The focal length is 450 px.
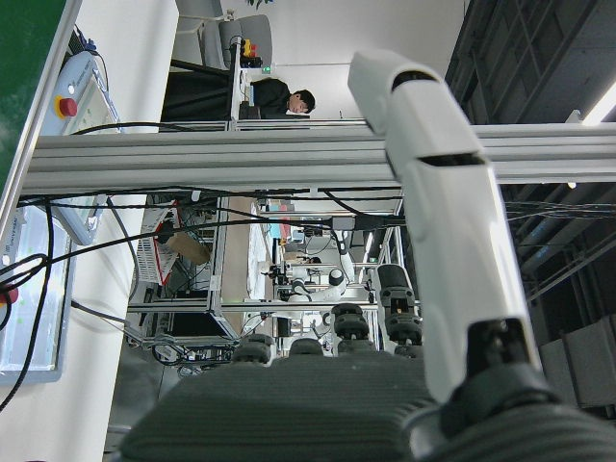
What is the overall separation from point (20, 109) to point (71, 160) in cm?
13.8

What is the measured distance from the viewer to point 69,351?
868mm

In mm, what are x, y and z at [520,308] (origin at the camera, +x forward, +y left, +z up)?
(153, -72, -25)

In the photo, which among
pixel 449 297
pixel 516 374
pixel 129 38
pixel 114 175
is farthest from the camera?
pixel 129 38

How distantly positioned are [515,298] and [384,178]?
0.32 meters

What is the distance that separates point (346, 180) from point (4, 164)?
11.74 inches

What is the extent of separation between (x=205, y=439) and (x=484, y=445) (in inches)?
2.45

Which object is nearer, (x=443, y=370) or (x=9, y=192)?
(x=443, y=370)

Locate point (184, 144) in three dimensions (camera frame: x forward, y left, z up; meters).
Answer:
(0.477, 0.134, 0.095)

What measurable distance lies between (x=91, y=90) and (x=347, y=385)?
84.3 centimetres

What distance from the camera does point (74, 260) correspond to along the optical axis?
2.761 feet

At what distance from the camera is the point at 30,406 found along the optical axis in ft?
2.43

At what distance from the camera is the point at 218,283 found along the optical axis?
85.32 inches

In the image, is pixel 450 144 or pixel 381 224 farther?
pixel 381 224

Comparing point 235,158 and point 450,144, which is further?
point 235,158

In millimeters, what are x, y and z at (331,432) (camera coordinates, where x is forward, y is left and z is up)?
(105, -5, -47)

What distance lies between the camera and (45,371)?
0.74 m

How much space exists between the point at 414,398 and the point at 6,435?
0.80 meters

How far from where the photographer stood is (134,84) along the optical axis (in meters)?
1.21

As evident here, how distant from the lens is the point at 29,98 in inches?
13.45

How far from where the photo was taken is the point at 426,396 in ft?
0.38

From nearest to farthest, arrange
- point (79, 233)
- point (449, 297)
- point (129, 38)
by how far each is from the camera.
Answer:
point (449, 297)
point (79, 233)
point (129, 38)

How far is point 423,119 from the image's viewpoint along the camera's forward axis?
0.628 feet
